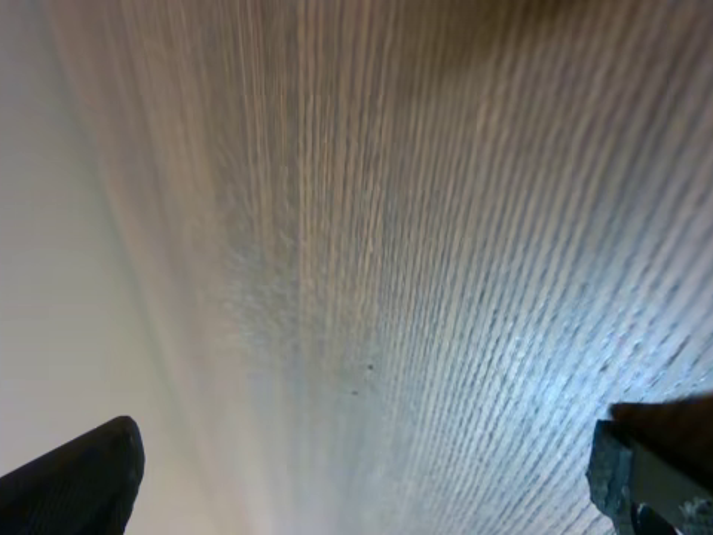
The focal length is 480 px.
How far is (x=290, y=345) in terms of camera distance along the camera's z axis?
0.670 feet

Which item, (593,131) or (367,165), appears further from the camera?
(367,165)

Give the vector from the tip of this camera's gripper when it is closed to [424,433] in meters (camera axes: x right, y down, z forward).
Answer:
(0.017, 0.017, 0.055)

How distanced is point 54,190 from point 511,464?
14.67 inches

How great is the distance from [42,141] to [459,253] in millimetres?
348

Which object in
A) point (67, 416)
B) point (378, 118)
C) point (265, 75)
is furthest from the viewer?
point (67, 416)

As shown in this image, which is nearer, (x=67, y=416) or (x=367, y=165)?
(x=367, y=165)

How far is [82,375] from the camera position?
462 millimetres

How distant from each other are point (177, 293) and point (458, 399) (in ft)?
0.76

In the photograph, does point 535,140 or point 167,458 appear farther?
point 167,458

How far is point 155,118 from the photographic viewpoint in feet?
0.69

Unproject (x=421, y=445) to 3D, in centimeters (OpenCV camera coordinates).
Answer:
(2.1, 5.7, 15.4)

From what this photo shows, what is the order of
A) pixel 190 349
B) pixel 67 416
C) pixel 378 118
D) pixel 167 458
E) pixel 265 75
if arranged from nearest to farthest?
pixel 378 118
pixel 265 75
pixel 190 349
pixel 67 416
pixel 167 458

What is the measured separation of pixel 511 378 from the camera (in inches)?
4.26

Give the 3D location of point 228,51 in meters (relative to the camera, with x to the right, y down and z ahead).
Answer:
(-0.037, -0.063, 0.140)

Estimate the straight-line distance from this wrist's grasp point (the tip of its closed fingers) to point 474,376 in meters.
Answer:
0.04

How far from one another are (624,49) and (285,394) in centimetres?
20.7

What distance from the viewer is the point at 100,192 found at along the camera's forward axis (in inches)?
14.95

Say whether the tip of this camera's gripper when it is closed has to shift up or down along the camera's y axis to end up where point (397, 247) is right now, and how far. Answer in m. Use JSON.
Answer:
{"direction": "up", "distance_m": 0.040}

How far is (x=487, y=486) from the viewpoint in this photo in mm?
135

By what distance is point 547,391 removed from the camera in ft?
0.33

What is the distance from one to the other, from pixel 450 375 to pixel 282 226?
7.4 centimetres

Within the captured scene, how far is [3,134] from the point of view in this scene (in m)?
0.33

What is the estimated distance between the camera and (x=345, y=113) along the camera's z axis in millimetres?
113

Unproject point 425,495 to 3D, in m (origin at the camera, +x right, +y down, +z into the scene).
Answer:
(0.024, 0.080, 0.168)

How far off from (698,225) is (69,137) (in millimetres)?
390

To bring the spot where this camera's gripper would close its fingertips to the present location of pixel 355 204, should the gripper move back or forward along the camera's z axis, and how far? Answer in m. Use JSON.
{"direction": "forward", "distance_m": 0.031}
